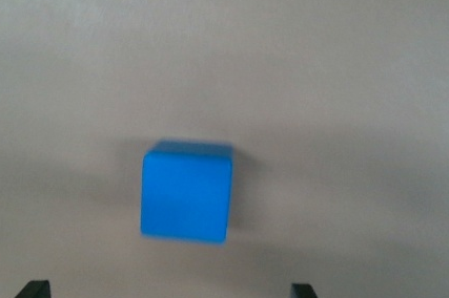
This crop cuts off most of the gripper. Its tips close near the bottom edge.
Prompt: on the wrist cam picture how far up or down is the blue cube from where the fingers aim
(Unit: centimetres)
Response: up 2.7

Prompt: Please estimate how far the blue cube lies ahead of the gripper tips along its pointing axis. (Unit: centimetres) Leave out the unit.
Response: 6.5

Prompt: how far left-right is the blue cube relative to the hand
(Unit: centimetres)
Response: right 0.3

